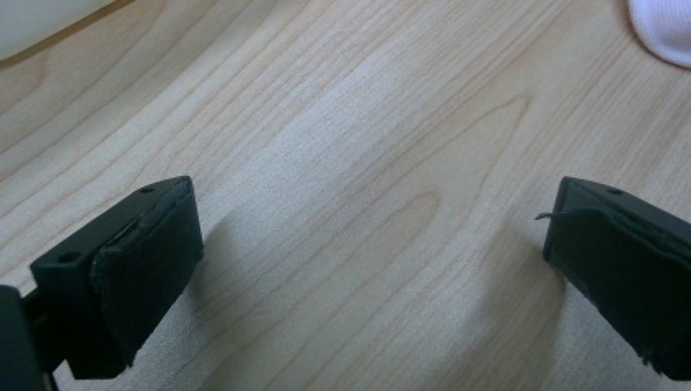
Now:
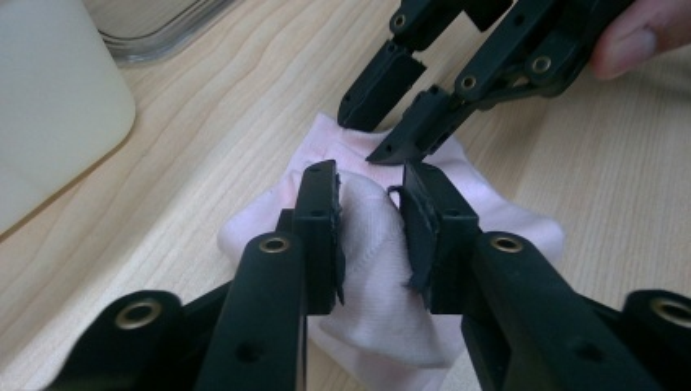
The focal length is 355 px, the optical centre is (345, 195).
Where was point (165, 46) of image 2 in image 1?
out of view
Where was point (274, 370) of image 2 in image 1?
on the gripper
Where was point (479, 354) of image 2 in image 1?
on the gripper
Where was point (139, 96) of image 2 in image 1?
out of view
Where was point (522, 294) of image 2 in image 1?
on the gripper
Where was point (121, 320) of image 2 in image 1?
on the gripper
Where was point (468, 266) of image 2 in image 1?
on the gripper
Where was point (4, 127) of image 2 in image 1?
out of view
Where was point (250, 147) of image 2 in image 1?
out of view
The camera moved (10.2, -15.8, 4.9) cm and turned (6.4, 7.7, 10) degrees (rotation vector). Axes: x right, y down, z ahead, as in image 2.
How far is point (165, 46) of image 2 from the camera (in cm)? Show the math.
In image 1: out of view, so can't triangulate
Depth by eye ≈ 19.2 cm
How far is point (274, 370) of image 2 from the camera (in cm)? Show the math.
In image 1: it moves with the camera, so can't triangulate
Depth by eye ≈ 4.2 cm
